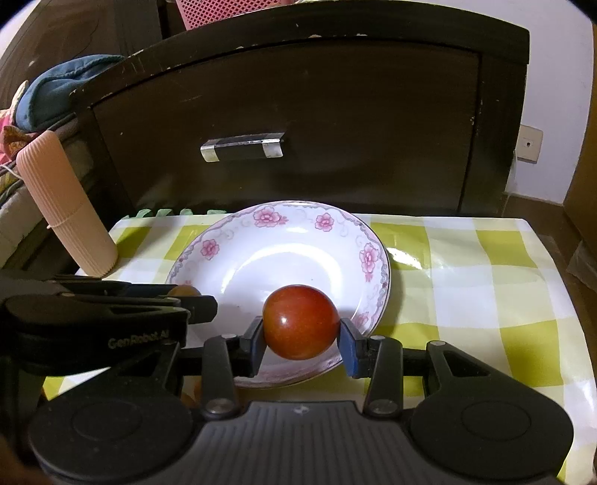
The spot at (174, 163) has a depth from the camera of 30.6 centimetres.
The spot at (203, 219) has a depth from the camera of 32.7 centimetres.
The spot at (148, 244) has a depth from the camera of 31.5 centimetres.
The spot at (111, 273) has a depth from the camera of 28.9 centimetres.
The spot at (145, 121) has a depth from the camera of 26.8 centimetres.
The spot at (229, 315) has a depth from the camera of 22.3 centimetres.
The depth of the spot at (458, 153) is 21.9 centimetres.
